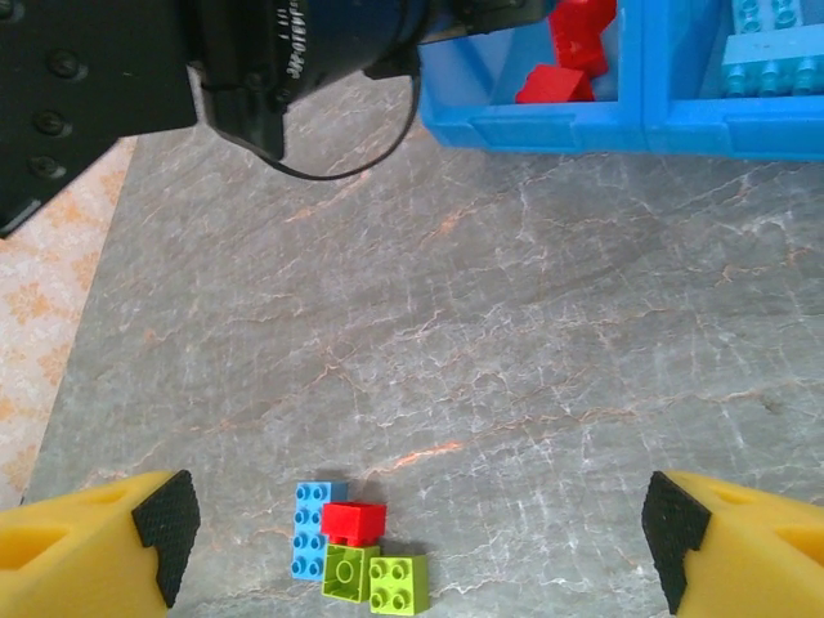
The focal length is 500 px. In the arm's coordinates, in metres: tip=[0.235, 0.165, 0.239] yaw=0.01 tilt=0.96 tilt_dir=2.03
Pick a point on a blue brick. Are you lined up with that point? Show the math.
Blue brick: at (312, 528)
Going straight down, the gripper lands at: (638, 497)
Error right in the image ≈ -0.214 m
Error up in the image ≈ -0.018 m
Image right, in the arm's axes = (cos(yaw), sin(yaw)) = (cos(0.01), sin(0.01)) = (1.000, 0.010)
Image up, in the arm's axes = (-sin(yaw), cos(yaw)) = (-0.010, 1.000)
Move = error right × image right + error up × image up = -0.214 × (1.000, 0.010) + (-0.018) × (-0.010, 1.000) = (-0.214, -0.020) m
Goal = tip + move = (0.235, 0.165) + (-0.214, -0.020) = (0.021, 0.145) m
Distance to move = √((-0.214)² + (-0.020)²) = 0.215 m
Lined up (within 0.02 m)? 0.215 ≥ 0.02, so no
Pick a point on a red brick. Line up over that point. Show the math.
Red brick: at (354, 522)
Going straight down, the gripper lands at: (638, 497)
Error right in the image ≈ -0.168 m
Error up in the image ≈ -0.013 m
Image right, in the arm's axes = (cos(yaw), sin(yaw)) = (cos(0.01), sin(0.01)) = (1.000, 0.010)
Image up, in the arm's axes = (-sin(yaw), cos(yaw)) = (-0.010, 1.000)
Move = error right × image right + error up × image up = -0.168 × (1.000, 0.010) + (-0.013) × (-0.010, 1.000) = (-0.168, -0.015) m
Goal = tip + move = (0.235, 0.165) + (-0.168, -0.015) = (0.067, 0.150) m
Distance to move = √((-0.168)² + (-0.015)²) = 0.169 m
Lined up to begin with (within 0.02 m)? 0.169 ≥ 0.02, so no
